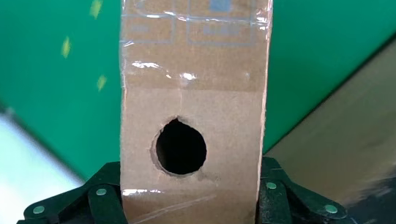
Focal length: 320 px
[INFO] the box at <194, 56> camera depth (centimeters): 11.1
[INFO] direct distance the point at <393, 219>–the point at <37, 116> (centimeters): 44.2
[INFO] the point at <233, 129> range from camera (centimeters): 11.3
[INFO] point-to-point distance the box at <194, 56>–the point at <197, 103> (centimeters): 1.6
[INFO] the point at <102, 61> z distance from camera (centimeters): 36.1
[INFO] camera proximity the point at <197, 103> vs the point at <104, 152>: point at <197, 103>
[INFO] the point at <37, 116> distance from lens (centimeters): 39.0
